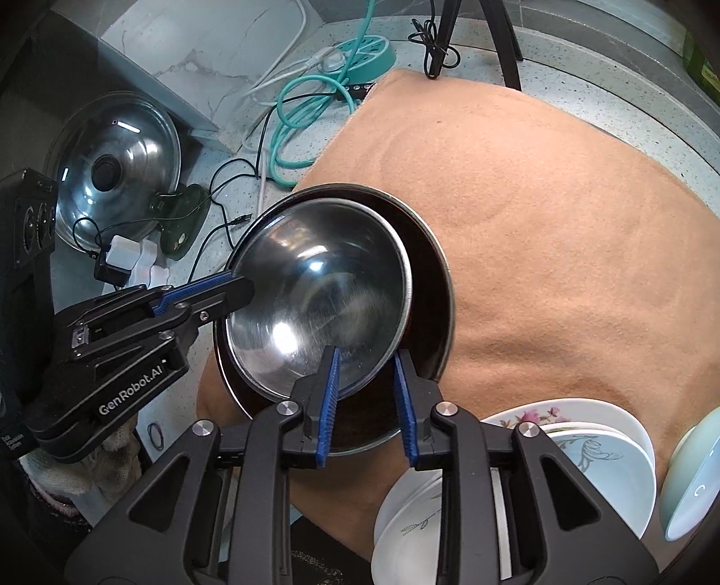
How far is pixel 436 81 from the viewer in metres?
0.226

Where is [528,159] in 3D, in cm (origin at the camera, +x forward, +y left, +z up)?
(17.4, -13.1, 9.8)

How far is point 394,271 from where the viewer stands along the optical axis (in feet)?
0.437

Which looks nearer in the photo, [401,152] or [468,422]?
[468,422]

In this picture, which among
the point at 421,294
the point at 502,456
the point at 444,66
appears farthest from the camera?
the point at 444,66

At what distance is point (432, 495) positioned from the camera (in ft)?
0.368

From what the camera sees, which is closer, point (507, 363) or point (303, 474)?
point (507, 363)

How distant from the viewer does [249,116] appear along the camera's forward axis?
36.1cm

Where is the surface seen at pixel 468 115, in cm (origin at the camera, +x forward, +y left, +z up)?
(20.2, -9.6, 15.2)

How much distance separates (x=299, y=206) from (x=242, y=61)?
1.209 ft

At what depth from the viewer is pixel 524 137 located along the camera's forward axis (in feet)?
0.585

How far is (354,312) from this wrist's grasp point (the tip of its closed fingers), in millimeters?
33

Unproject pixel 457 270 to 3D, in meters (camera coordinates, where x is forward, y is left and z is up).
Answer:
(0.179, -0.064, 0.010)

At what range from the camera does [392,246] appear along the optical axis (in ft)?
0.423

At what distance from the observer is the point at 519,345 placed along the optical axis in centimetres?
15.2

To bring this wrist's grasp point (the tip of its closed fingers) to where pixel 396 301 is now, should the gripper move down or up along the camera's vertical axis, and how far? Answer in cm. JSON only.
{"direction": "up", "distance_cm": 2.9}

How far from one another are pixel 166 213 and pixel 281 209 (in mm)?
395

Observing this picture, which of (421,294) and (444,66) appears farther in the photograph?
(444,66)

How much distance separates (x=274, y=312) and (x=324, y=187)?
8.1cm

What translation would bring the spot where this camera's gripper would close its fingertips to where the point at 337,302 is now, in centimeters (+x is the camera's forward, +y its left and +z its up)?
(3.1, 1.5, 2.6)

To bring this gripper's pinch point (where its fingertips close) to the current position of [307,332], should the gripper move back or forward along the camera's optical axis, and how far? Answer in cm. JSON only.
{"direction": "forward", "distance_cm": 3.3}

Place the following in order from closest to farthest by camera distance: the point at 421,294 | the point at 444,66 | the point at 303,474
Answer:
the point at 421,294 < the point at 303,474 < the point at 444,66

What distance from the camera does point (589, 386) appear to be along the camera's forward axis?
125 mm

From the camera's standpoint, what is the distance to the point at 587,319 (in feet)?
0.441

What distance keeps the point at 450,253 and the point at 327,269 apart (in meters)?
0.085

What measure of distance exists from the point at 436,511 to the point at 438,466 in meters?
0.101

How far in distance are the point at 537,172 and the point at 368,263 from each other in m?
0.152
